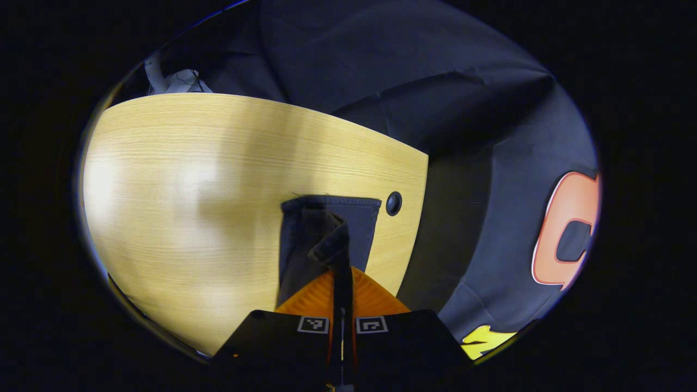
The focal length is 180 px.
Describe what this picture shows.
A fisheye view from a gripper shows it holding a piece of dark fabric over a light wooden table, with dark sheeting bearing bright lettering beyond.

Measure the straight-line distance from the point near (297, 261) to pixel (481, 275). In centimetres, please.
37.6

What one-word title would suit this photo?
Gripping

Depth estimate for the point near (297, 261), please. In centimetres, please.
21.3

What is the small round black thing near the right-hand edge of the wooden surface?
It looks like a round black cable grommet set into the tabletop.

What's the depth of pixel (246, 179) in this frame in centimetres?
18.0

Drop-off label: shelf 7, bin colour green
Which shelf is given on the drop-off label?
The label gives shelf 7.

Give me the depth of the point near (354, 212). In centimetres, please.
27.7

